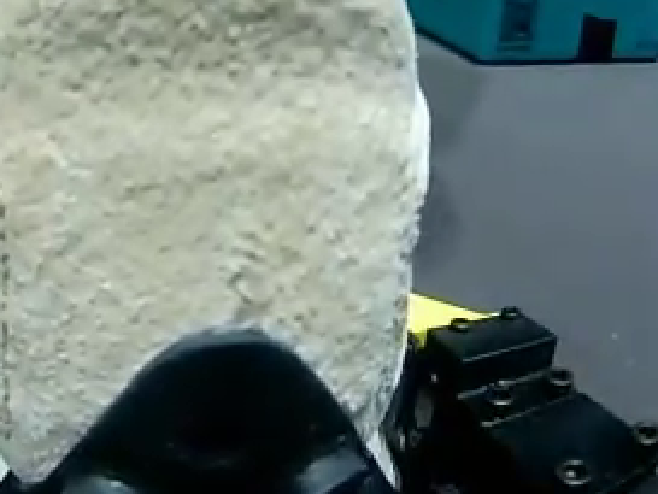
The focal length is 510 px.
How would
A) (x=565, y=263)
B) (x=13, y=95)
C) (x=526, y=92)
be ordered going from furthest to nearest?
(x=526, y=92) → (x=565, y=263) → (x=13, y=95)

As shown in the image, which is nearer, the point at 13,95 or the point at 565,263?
the point at 13,95

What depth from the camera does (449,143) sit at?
276 millimetres

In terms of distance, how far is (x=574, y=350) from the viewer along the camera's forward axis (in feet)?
0.513

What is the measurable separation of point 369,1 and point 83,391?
5.8cm

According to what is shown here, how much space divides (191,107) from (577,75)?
0.451 m

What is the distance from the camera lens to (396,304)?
0.219 feet

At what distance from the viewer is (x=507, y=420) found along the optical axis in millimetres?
72

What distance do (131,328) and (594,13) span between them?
1.688 ft

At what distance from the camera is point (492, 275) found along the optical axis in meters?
0.185

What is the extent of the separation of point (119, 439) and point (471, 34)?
441mm

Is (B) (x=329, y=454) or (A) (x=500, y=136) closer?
(B) (x=329, y=454)

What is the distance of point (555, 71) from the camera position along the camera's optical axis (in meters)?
0.413

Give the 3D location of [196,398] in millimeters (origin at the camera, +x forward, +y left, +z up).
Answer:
(53, 13, -17)

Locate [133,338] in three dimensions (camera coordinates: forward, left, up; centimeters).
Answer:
(5.4, 2.1, -1.1)

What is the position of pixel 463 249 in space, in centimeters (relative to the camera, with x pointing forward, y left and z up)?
(19.8, -5.3, -0.3)

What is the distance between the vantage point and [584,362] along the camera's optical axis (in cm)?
15.2

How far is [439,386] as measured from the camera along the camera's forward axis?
0.283ft

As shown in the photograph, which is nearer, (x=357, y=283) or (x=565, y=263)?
(x=357, y=283)

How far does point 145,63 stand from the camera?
49 millimetres

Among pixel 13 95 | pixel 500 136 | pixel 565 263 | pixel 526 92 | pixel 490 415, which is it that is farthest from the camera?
pixel 526 92

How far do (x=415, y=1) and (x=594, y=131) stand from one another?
0.873 feet

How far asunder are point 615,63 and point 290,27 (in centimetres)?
53.8
